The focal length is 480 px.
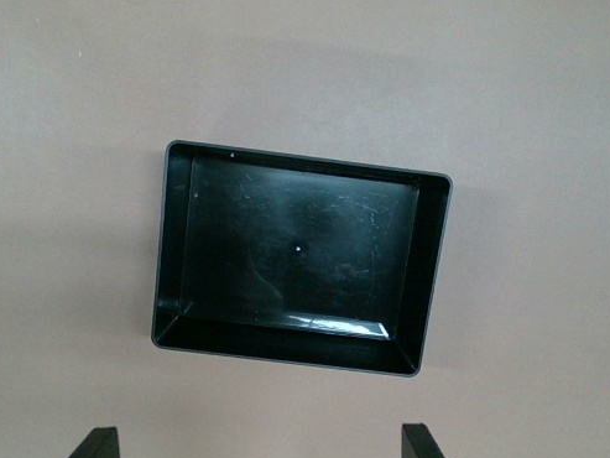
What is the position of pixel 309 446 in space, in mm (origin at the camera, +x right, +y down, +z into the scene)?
(7, 314, 673)

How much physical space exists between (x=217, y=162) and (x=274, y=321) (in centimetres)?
22.6

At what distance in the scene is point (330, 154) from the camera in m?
0.63

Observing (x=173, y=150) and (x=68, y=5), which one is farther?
(x=68, y=5)

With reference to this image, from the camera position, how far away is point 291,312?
0.65m

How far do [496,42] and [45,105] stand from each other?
1.905 feet

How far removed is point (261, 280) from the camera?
2.122 feet

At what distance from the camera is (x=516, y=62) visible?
0.62 meters

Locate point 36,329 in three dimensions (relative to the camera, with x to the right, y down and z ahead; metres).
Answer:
(-0.375, 0.141, 0.648)

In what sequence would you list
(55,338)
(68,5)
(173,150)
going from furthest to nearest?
(55,338) > (68,5) > (173,150)

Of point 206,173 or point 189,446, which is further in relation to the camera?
point 189,446

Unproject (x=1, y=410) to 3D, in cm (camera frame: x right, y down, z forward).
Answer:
(-43.7, 26.1, 65.9)

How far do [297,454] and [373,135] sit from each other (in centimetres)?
46.0

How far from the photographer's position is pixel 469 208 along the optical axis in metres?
0.64

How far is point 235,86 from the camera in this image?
24.36 inches

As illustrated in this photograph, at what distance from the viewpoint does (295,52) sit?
0.61 metres

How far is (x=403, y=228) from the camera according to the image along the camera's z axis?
641 millimetres

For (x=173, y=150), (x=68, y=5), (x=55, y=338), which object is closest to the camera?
(x=173, y=150)

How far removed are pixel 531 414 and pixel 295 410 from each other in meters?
0.34

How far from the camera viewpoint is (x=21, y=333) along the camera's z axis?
25.49 inches

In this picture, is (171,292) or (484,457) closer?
(171,292)

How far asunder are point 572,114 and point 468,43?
0.16 m

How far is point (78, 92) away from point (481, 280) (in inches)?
23.07
